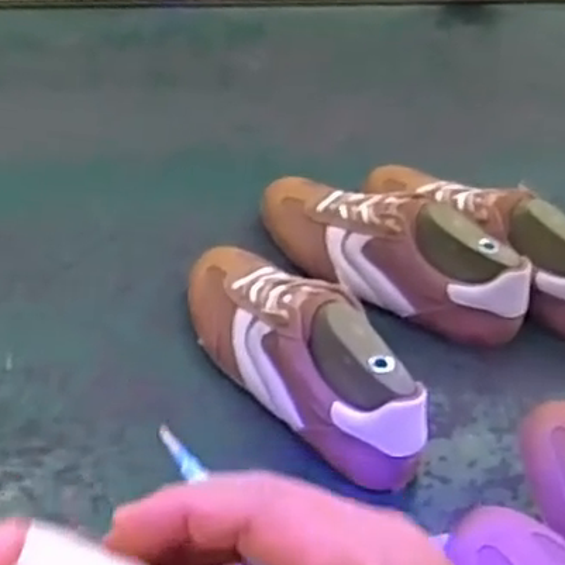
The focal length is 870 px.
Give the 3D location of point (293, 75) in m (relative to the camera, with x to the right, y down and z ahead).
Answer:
(0.015, -0.273, 1.134)

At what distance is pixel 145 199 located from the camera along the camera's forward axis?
2.800ft

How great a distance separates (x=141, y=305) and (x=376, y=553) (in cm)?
51.8

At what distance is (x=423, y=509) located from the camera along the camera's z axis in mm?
627

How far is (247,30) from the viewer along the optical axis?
119.0cm

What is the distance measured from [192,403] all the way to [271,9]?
2.327ft

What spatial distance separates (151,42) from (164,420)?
1.988 ft

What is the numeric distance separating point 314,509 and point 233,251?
1.714ft

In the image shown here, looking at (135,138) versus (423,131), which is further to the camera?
(423,131)

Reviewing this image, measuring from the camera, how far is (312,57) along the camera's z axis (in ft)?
3.846

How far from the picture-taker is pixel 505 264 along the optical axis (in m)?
0.720

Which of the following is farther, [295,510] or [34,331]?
[34,331]

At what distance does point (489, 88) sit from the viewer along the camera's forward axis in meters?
1.160

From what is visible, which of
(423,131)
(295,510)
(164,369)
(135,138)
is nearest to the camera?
(295,510)

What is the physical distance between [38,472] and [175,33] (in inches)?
28.94

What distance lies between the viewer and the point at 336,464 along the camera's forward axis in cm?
62.9

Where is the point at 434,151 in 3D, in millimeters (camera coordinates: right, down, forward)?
(183, -158, 1038)

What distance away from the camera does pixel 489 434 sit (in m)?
0.679

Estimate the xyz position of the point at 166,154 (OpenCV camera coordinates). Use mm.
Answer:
(-122, -135, 911)

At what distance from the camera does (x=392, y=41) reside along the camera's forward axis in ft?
3.968

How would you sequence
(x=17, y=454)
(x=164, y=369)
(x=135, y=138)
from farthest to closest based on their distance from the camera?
(x=135, y=138)
(x=164, y=369)
(x=17, y=454)

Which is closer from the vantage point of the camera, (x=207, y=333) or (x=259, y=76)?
(x=207, y=333)

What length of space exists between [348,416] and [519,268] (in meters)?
0.211
